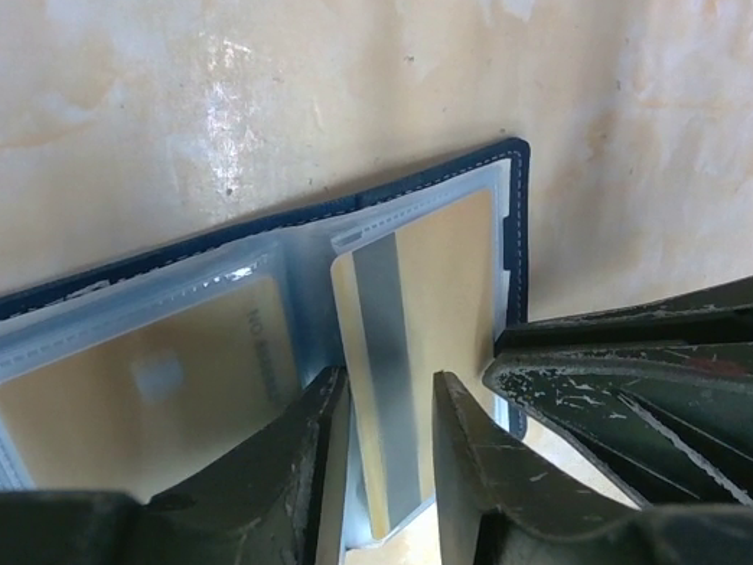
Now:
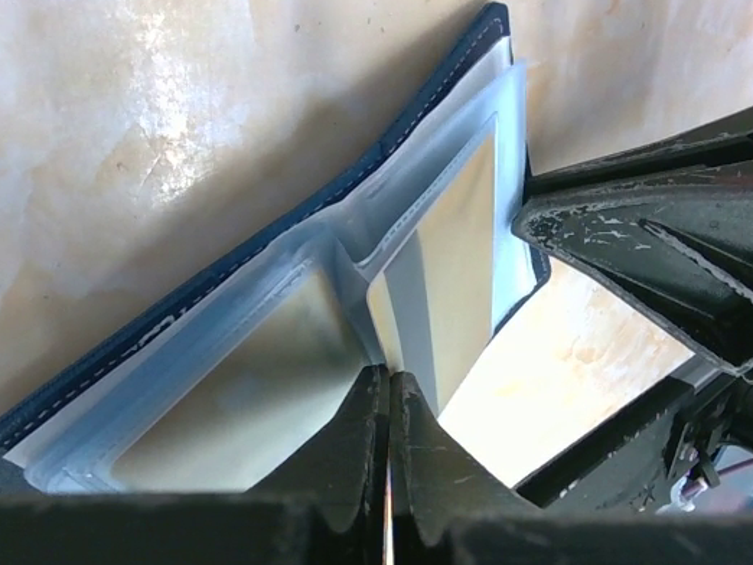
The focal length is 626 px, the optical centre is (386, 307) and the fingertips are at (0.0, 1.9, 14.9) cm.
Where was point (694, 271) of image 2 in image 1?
[672, 449]
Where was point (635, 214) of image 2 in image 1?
[607, 383]
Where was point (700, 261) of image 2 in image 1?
[675, 442]
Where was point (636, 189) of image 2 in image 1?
[607, 359]
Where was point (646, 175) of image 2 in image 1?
[620, 343]
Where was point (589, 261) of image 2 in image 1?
[562, 423]
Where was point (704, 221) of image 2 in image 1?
[681, 399]
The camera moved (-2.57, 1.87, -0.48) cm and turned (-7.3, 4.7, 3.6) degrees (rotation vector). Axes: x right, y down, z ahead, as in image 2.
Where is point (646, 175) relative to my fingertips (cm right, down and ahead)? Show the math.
Match in image 1: (620, 343)
Lens distortion: small
Without the rotation = (620, 343) rotated by (7.3, -4.7, -3.6) degrees = (563, 250)
Disparity in x = 563 - 646 = -83 px
Pixels from centre = 563 - 386 = 177 px
Depth = (focal length * move right - pixels from centre * move ahead) / disparity = (626 * (-2.57) - 177 * (-0.48)) / (-83) = (-1608.82 - (-84.96)) / (-83) = -1523.86 / (-83) = 18.4 cm
Right of the camera = (x - centre x) * depth / focal length = (646 - 386) * 18.4 / 626 = 7.6 cm
Down from the camera = (y - centre y) * depth / focal length = (175 - 307) * 18.4 / 626 = -3.9 cm
From the fingertips = (right, down, depth) - fingertips = (7.6, -3.9, 18.4) - (0.0, 1.9, 14.9) = (7.6, -5.8, 3.5) cm
Between the fingers? no
